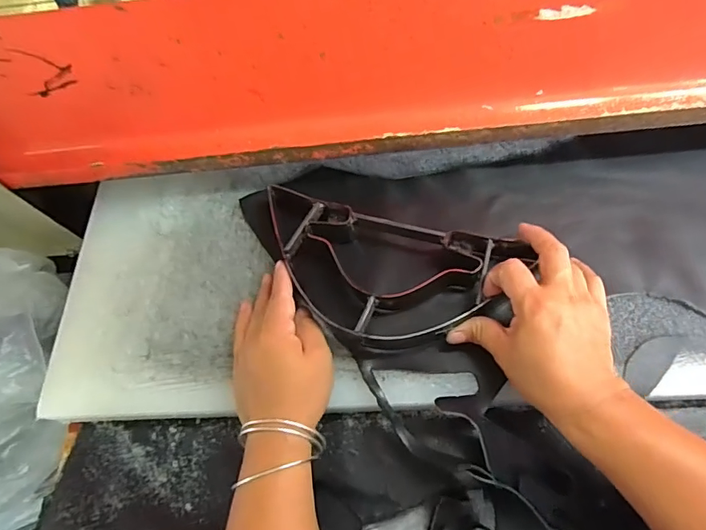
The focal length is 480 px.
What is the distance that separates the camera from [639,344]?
377 millimetres

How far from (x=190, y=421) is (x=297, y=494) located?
0.167 m

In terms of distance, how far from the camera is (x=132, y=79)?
1.347ft

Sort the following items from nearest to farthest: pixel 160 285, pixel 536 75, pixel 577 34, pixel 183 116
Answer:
pixel 577 34 < pixel 536 75 < pixel 183 116 < pixel 160 285

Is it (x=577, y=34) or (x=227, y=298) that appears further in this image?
(x=227, y=298)

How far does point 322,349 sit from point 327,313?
0.057 m

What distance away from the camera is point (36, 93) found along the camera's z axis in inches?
16.83

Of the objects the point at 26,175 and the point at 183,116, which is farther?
the point at 26,175

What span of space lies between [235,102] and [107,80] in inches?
3.97

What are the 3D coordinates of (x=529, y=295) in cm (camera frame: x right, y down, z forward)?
(12.8, 2.2, 33.5)

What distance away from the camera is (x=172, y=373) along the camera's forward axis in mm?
446

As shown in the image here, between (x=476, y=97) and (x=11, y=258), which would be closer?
(x=476, y=97)

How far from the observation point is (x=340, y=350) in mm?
419

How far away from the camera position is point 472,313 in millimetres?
382

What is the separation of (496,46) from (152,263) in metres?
0.377

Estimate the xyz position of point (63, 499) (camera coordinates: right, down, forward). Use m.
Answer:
(-0.241, 0.197, 0.426)

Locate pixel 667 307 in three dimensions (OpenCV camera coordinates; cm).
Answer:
(27.0, 3.7, 38.4)

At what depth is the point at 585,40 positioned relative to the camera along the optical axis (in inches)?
13.90

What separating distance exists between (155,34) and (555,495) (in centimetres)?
46.8

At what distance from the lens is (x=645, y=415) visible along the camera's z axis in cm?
30.2

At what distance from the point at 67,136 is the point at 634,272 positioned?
0.526 meters

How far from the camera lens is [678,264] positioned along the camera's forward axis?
1.300 ft

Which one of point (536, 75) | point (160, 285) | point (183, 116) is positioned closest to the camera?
point (536, 75)
